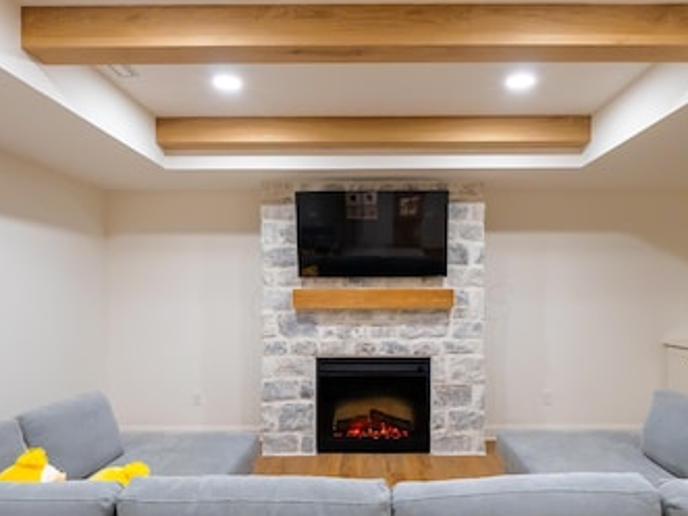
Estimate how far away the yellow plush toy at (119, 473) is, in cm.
200.4
